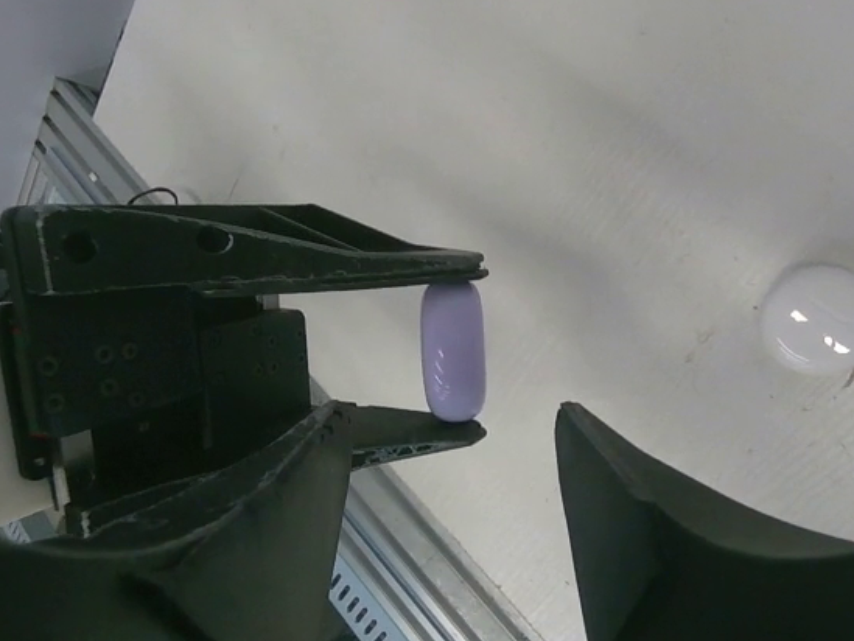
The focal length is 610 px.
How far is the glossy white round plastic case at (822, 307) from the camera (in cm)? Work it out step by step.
Physical size ≈ 5.0 cm
Edge pixels: (822, 265), (822, 374)
Size in pixels = 374 − 265 = 109 px
Distance = focal length × physical size / size in pixels = 610 × 5.0 / 109 = 28.0 cm
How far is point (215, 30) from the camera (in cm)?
47.8
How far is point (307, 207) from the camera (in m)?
0.22
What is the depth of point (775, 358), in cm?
29.4
